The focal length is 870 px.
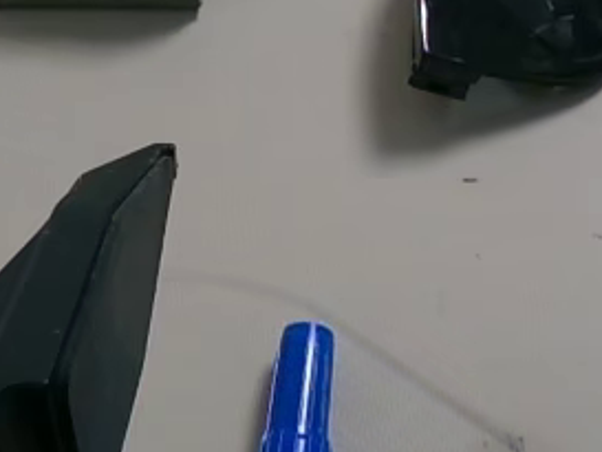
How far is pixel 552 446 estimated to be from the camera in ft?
0.494

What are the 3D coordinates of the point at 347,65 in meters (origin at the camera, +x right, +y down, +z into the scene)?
(0.011, -0.039, 0.205)

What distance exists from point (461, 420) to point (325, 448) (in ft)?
0.083

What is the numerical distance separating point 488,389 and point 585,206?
0.151ft

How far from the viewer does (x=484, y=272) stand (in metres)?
0.171

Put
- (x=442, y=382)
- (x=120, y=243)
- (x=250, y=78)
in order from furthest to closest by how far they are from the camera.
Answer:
(x=250, y=78)
(x=442, y=382)
(x=120, y=243)

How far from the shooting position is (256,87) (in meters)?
0.204

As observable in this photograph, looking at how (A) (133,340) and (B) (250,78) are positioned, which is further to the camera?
(B) (250,78)

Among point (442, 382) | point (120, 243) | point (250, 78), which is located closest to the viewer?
point (120, 243)

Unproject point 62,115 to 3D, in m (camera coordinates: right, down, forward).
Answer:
(-0.056, -0.026, 0.204)

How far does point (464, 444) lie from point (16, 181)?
11.1 centimetres

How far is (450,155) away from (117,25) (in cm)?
9.3

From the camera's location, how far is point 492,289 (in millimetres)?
168

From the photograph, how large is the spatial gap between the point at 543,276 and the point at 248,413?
6.2 cm

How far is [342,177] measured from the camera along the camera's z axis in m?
0.187

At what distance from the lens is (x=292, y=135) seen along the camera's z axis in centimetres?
19.4

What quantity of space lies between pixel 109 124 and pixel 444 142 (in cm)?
7.7

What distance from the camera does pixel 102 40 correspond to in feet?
0.714

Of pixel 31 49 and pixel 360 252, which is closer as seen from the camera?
pixel 360 252

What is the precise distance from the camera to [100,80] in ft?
0.688

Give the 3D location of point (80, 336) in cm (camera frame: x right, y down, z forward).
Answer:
(-2.1, 1.0, 8.6)

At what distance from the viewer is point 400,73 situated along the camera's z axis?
0.202 meters

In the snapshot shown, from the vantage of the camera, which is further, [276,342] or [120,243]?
[276,342]
